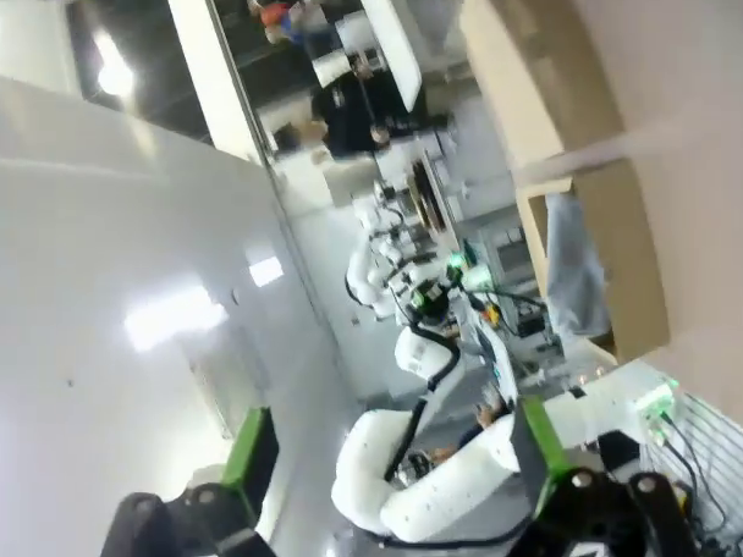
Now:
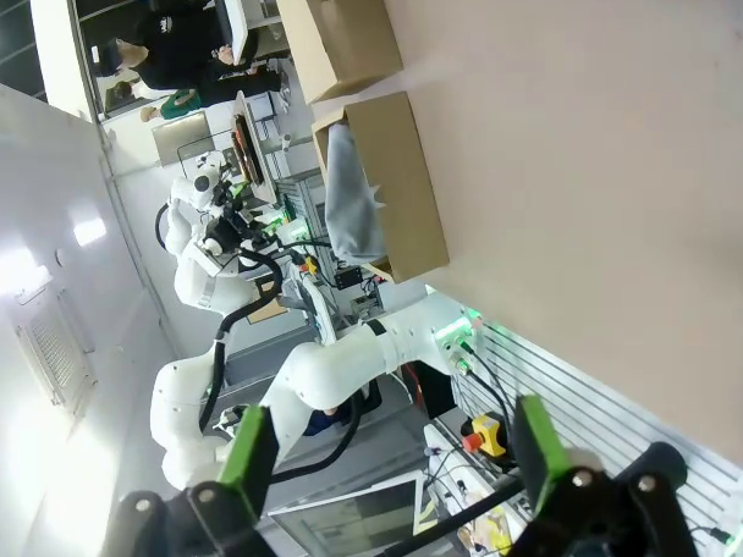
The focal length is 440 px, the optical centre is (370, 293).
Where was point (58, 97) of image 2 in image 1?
[223, 141]
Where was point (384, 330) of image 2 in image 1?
[584, 395]
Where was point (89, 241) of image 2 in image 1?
[267, 281]
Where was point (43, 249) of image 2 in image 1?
[220, 289]
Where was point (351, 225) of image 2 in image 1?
[572, 300]
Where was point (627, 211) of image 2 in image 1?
out of view
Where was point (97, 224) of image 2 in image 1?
[273, 265]
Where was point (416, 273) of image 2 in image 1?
[638, 353]
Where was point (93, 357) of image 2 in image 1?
[268, 394]
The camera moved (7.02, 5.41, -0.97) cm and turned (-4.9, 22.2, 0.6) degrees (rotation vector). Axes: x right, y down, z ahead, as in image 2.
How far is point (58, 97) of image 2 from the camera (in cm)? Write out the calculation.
Same point in image 1: (223, 141)
Lens distortion: too large to triangulate
Depth ≈ 407.3 cm
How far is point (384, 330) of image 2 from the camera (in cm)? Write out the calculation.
Same point in image 1: (584, 395)
Lens distortion: too large to triangulate
Depth ≈ 88.0 cm
